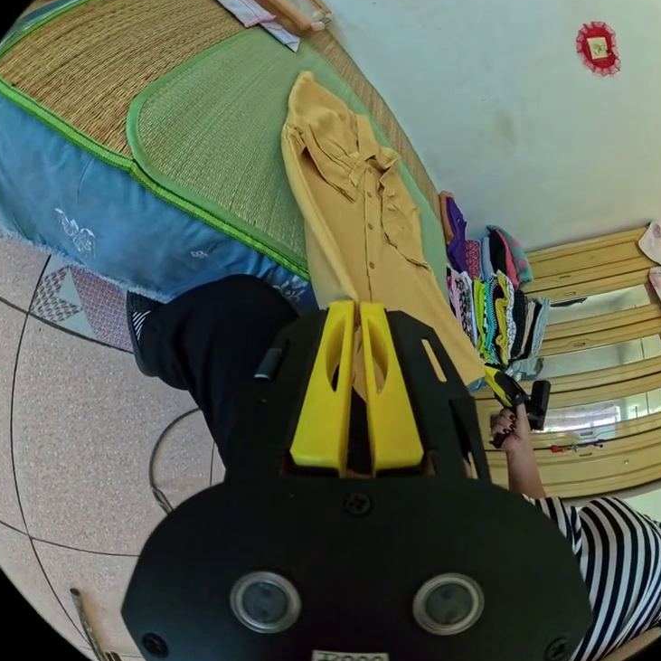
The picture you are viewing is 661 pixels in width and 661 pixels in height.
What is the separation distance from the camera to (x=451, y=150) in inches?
46.57

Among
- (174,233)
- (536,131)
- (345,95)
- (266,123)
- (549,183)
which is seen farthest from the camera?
(549,183)

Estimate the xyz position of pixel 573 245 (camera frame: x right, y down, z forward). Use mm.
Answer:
(2283, -772, 1582)

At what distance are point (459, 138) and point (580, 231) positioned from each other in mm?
1621

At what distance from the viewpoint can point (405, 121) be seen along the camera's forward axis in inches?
41.76

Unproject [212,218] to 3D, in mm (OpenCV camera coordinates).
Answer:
(-176, -158, 326)

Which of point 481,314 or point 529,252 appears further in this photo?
point 529,252

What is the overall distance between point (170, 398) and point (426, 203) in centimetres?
151.4

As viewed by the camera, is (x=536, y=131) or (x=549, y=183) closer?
(x=536, y=131)

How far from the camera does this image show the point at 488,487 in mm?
47

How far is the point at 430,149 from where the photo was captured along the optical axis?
1.21m

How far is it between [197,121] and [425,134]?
53.87 inches

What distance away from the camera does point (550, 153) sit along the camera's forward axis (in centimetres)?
94.5

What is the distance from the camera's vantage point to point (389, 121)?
954mm

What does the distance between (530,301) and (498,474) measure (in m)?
1.45

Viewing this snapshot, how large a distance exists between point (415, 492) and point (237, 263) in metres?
0.43

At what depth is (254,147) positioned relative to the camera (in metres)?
0.39

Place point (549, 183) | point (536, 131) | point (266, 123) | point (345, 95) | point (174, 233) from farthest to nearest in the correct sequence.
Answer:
point (549, 183) → point (536, 131) → point (345, 95) → point (266, 123) → point (174, 233)

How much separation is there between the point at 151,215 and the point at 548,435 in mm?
2522

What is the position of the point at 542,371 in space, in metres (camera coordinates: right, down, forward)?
(1.779, 0.384, 1.649)

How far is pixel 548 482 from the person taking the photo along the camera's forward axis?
131.9cm

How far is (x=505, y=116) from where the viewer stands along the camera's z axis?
850mm

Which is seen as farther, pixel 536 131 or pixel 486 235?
pixel 486 235
